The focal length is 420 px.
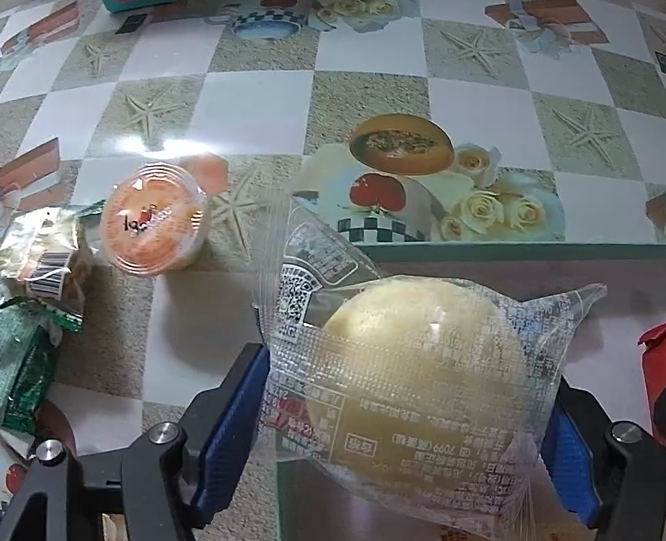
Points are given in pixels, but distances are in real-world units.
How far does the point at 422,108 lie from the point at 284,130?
75 millimetres

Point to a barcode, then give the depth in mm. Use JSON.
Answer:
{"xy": [48, 281], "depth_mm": 144}

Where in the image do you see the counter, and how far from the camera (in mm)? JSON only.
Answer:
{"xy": [271, 102], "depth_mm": 212}

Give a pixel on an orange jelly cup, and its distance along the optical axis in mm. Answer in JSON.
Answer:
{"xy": [153, 217], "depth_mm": 151}

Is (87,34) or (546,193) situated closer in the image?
(546,193)

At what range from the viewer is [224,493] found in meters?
0.08

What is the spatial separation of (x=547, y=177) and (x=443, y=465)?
169mm

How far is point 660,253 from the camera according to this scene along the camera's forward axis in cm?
15.4

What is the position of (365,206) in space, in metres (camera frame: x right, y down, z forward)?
(0.015, -0.029, 0.190)

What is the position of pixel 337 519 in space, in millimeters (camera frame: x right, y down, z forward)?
(-2, 99, 145)

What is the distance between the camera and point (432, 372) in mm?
83

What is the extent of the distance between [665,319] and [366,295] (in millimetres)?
178

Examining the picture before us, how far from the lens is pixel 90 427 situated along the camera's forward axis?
16.0 cm

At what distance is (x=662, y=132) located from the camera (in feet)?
0.67

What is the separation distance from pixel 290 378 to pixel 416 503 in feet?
0.14

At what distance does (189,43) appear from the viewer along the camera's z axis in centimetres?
23.2

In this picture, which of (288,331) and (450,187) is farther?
(450,187)

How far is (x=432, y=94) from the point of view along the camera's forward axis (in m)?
0.21

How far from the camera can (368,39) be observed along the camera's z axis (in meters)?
0.23

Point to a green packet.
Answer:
[9,374]

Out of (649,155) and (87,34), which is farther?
(87,34)
